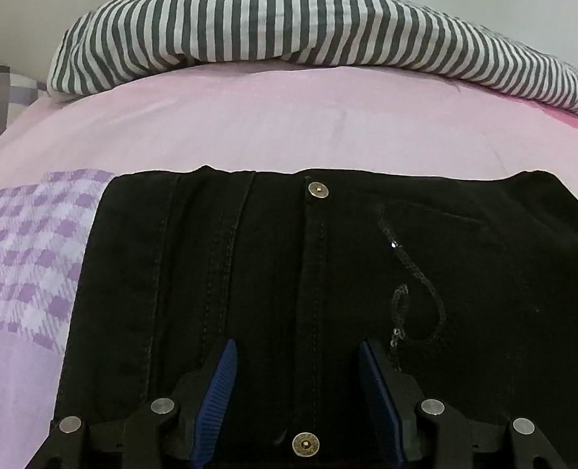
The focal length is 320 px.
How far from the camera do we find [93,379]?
0.104 meters

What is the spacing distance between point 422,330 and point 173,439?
4.01 inches

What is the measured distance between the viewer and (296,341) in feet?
0.381

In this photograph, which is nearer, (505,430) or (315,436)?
(505,430)

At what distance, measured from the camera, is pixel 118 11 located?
0.873 feet

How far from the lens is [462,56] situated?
0.305m

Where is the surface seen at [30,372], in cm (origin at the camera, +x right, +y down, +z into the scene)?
(-14.6, 7.3, 12.4)

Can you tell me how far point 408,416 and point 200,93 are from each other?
30.8 centimetres

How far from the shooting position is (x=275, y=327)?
0.120 metres

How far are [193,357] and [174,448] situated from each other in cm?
5.3

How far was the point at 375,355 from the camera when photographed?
100 mm

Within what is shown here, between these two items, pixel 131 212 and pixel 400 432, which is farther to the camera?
pixel 131 212

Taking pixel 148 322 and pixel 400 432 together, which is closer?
pixel 400 432

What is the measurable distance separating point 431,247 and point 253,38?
0.277 meters

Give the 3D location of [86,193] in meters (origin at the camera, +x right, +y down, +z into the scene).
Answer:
(-0.149, -0.033, 0.203)

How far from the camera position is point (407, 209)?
155 mm

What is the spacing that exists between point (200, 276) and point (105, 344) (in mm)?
51

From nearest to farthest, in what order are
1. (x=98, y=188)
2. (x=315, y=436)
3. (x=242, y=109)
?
(x=315, y=436) → (x=98, y=188) → (x=242, y=109)

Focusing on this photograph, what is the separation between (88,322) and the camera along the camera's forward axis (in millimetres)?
118

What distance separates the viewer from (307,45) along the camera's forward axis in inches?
11.75

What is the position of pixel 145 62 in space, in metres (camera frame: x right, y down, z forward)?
(-0.158, -0.193, 0.296)

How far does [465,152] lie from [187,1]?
31.5 centimetres

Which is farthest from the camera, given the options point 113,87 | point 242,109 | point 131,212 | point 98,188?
point 113,87
